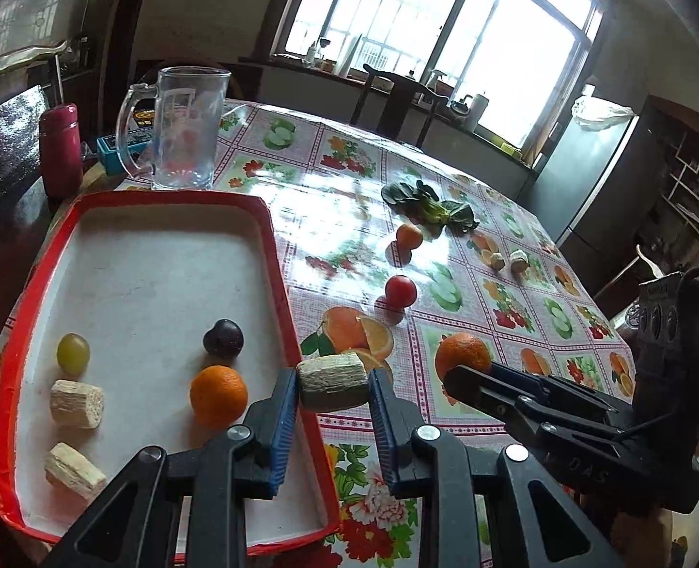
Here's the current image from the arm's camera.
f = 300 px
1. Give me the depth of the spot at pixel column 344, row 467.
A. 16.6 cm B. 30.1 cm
A.
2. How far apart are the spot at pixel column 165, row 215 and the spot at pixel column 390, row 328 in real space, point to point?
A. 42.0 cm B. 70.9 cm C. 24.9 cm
C.
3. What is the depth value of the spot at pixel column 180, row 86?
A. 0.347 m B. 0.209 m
B.
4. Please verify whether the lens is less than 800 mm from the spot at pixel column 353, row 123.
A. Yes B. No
B.
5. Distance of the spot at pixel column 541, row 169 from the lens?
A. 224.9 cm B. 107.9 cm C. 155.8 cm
C.
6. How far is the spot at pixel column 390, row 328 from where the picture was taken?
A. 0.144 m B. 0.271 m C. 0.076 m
B.
